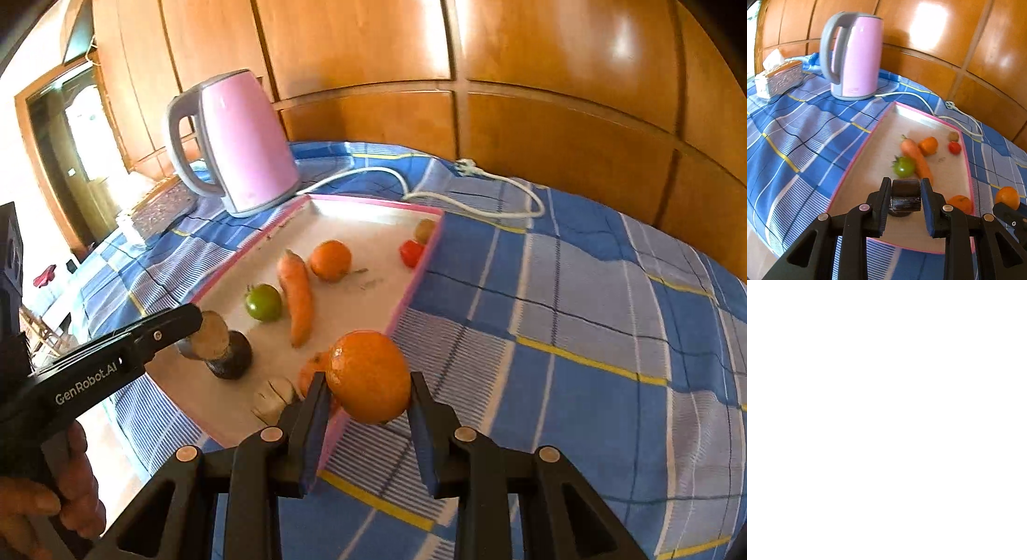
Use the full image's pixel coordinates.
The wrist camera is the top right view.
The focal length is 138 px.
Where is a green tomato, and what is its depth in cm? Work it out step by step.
Position in the image: (904, 167)
Edges: (892, 167), (915, 167)
Size in pixels = 915 − 892 = 23 px
Actual size ≈ 3.5 cm
Depth = focal length × actual size ÷ size in pixels = 138 × 3.5 ÷ 23 = 21.0 cm
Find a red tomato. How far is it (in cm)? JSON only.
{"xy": [954, 147], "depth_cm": 29.2}
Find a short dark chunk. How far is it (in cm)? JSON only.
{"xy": [905, 199], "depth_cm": 11.3}
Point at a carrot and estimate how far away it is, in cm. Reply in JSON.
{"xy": [917, 159], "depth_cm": 22.3}
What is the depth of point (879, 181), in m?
0.196
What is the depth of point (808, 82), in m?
0.372
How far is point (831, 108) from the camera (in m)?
0.295
